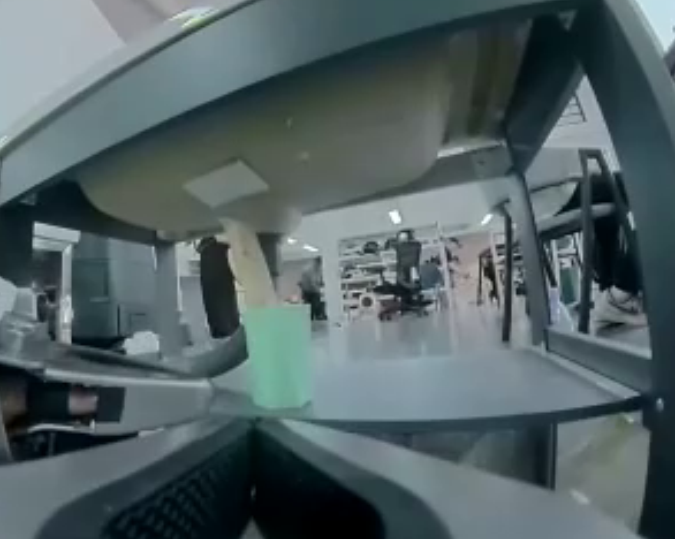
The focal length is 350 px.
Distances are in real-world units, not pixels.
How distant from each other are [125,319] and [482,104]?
140.5 centimetres

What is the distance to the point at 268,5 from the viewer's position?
0.718ft

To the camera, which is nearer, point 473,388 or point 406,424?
point 406,424

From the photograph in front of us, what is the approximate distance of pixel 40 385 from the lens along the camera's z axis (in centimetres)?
12.3

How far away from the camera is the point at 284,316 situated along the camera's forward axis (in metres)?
0.30

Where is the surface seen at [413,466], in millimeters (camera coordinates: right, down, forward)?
(20, 48, 80)

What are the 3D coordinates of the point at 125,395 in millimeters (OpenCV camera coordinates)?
(-102, 64, 147)

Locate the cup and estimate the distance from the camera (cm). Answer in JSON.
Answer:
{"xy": [277, 358], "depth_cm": 30.3}

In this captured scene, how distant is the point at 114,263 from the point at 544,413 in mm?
1464

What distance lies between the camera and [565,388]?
0.914 ft

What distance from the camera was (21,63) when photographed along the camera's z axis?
48.47 inches

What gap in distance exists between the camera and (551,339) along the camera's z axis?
42.9cm

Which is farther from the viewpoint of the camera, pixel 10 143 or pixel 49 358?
pixel 10 143

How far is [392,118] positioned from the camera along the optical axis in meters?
0.30

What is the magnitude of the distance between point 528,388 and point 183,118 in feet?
1.23

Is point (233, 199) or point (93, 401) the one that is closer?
point (93, 401)

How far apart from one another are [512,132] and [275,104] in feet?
1.11

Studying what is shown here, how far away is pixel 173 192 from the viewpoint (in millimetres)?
362
